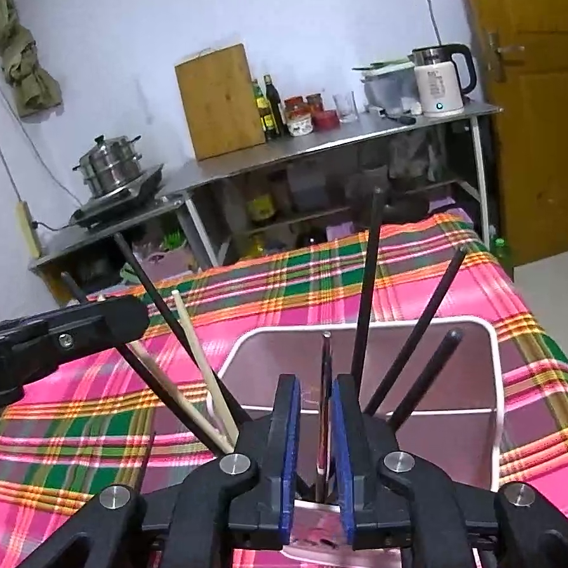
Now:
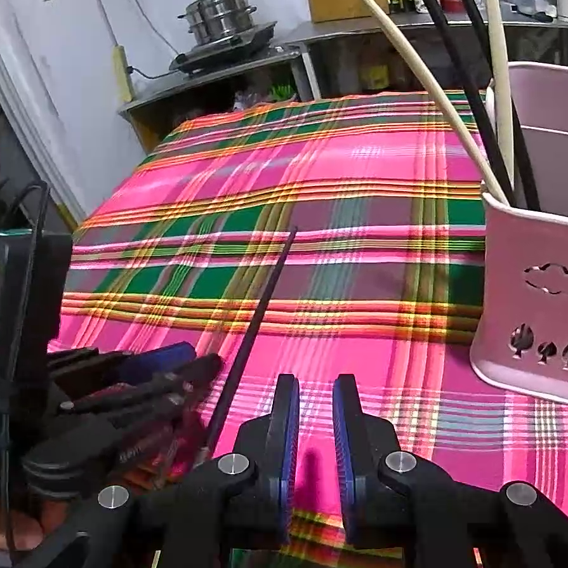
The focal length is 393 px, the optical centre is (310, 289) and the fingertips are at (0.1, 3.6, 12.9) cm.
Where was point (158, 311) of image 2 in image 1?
[69, 505]
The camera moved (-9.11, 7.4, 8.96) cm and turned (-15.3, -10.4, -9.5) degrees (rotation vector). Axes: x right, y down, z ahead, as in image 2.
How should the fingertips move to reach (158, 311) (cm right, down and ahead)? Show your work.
Match in image 1: (69, 505)
Lens distortion: too large to triangulate
Estimated depth: about 30.2 cm
Right of the camera: about -12.4 cm
Down from the camera: about 1.8 cm
Offset = (right, down, depth) - fingertips = (-12.4, 1.8, 30.2) - (0.1, 3.6, 12.9) = (-12.5, -1.8, 17.3) cm
If I closed now, would that point be between the fingertips? no
